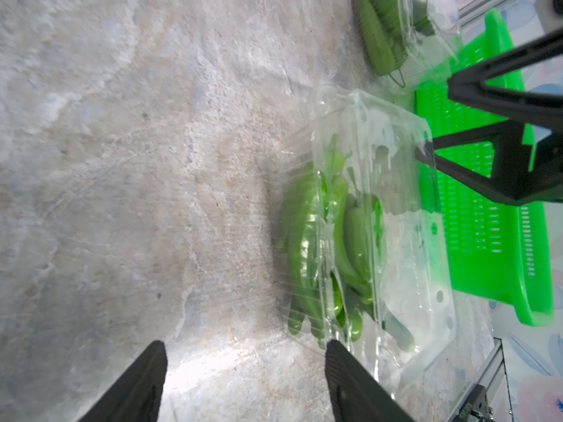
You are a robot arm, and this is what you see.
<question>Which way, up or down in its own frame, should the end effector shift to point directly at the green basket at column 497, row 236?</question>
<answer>down</answer>
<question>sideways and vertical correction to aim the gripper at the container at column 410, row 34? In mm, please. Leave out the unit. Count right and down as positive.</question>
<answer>182, -138</answer>
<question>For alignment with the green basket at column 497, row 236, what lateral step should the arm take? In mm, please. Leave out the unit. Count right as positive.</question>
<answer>265</answer>
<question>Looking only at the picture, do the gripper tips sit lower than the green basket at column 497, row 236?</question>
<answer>yes</answer>
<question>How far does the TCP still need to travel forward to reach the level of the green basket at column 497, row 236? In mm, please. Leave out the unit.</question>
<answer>150</answer>
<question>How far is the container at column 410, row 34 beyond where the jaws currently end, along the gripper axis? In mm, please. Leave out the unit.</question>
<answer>255</answer>
